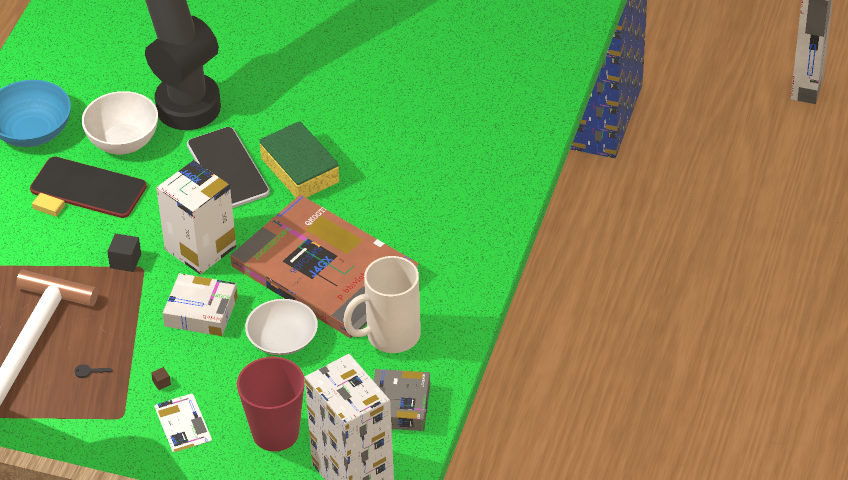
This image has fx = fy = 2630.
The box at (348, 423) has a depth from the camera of 3.22 metres.
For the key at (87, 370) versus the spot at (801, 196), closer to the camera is the key at (87, 370).
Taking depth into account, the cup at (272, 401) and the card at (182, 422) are 0.12 metres apart.
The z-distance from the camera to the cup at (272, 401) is 3.44 metres.
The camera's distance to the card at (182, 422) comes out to 3.45 metres.
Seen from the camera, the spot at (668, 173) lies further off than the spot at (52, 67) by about 1.14 metres.
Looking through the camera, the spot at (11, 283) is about 3.63 metres away.
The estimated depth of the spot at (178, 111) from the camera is 3.81 metres.
